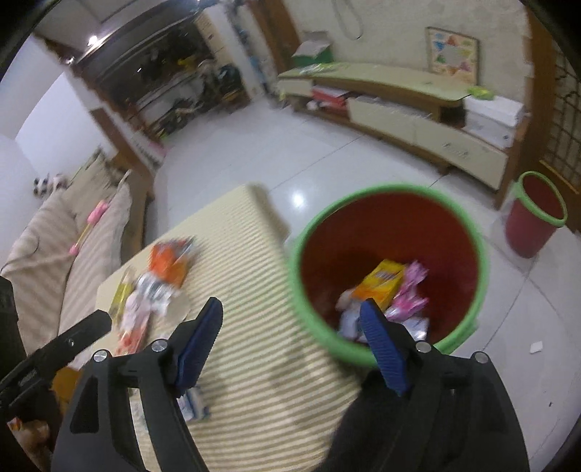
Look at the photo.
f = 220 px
Operator: If you measured from the camera, how much farther would the point at (x=178, y=69) be than the point at (x=295, y=263)?
Robot: 263.1 cm, approximately.
Operator: the depth at the point at (x=377, y=167)?
Robot: Roughly 103.5 cm.
Operator: How far are the point at (x=213, y=65) and the point at (x=471, y=172) from each other?
Robot: Somewhere around 339.3 cm.
